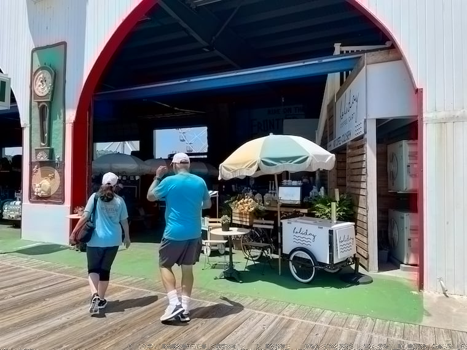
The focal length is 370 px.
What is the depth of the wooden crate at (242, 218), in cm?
609.4
